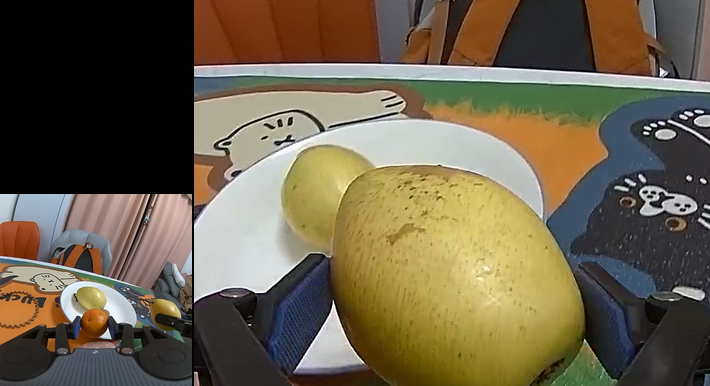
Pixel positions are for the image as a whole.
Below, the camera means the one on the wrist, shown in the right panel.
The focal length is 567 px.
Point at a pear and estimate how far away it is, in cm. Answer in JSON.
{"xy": [454, 282], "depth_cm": 10.8}
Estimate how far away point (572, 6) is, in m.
0.717
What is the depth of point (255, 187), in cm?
35.3
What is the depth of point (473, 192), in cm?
12.6
